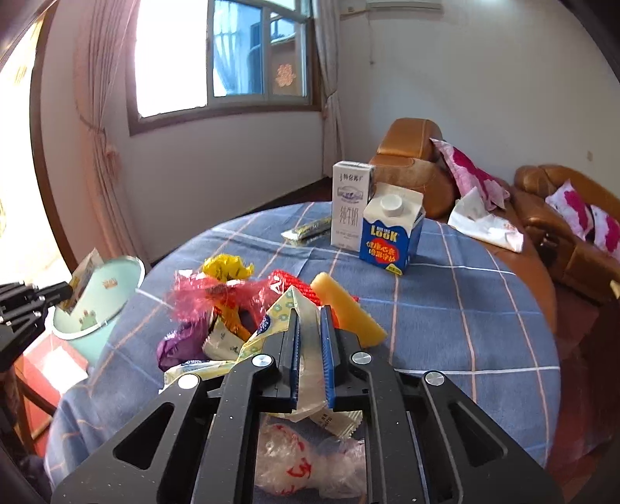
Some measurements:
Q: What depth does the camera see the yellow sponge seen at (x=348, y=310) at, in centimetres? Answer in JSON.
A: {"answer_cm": 20.7}
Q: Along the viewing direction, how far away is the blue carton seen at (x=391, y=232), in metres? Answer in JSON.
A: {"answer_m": 0.304}
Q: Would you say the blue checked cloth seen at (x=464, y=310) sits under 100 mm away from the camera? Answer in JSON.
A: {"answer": false}
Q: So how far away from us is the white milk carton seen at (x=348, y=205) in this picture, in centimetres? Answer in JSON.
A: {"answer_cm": 34.3}
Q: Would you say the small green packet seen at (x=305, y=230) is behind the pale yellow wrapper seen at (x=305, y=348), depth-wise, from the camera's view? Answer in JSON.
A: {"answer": true}
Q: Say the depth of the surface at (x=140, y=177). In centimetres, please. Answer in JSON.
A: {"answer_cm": 102.2}
